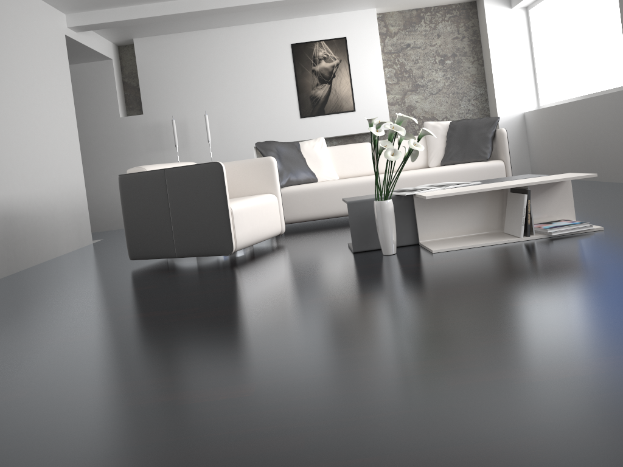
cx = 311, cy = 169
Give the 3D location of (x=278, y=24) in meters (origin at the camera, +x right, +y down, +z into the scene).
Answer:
(-0.43, -1.94, 7.15)

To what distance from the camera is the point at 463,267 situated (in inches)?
98.5

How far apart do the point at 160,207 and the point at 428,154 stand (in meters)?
2.80

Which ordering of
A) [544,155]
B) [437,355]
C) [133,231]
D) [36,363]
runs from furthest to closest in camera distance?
1. [544,155]
2. [133,231]
3. [36,363]
4. [437,355]

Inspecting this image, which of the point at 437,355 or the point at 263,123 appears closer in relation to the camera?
the point at 437,355

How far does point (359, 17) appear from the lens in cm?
715

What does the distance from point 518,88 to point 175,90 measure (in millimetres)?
4585

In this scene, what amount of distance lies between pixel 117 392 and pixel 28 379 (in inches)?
16.6

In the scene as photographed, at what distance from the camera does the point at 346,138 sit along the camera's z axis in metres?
7.46

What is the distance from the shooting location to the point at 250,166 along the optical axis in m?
4.14

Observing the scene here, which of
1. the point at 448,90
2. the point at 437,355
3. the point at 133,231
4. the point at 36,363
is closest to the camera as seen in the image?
the point at 437,355

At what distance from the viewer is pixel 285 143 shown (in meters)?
5.08

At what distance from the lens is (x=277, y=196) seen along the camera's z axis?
13.4ft

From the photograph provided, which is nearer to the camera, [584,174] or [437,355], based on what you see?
[437,355]

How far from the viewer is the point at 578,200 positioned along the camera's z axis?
4305 mm

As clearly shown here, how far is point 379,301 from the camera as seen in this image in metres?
2.11

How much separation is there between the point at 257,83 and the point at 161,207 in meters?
3.81

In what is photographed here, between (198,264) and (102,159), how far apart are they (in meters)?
4.21

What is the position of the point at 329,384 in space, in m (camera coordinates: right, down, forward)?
(0.05, 0.56, 1.40)

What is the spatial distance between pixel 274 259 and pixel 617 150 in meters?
3.70

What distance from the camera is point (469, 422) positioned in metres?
1.12

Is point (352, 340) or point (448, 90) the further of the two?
point (448, 90)

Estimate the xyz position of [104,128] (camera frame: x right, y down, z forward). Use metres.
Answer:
(-2.77, -0.54, 7.15)
